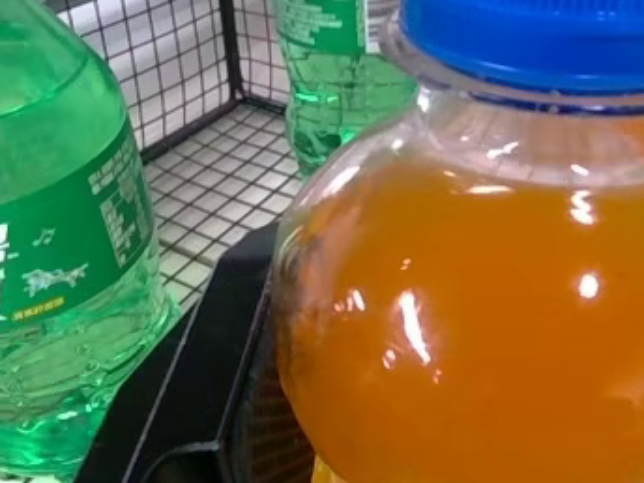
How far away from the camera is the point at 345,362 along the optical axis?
2.57 inches

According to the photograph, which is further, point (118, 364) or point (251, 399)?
point (118, 364)

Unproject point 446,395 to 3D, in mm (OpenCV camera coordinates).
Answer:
(11, 13, 63)

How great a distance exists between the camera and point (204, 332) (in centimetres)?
7.2

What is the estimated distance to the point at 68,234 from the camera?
0.169 meters

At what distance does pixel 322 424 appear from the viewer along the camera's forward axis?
0.224 ft

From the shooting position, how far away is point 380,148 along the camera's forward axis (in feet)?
0.234

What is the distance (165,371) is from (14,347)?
12.2 centimetres

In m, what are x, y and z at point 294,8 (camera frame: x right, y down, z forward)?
(-0.009, -0.080, 0.250)

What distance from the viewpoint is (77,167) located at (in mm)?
166

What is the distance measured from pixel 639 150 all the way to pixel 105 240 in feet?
0.465

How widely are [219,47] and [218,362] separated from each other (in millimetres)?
383

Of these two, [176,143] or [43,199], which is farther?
[176,143]

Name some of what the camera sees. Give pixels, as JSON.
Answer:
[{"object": "orange soda bottle", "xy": [562, 362]}]

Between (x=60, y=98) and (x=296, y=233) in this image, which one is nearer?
(x=296, y=233)

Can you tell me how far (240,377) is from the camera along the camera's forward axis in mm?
67

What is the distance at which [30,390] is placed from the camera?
0.188m
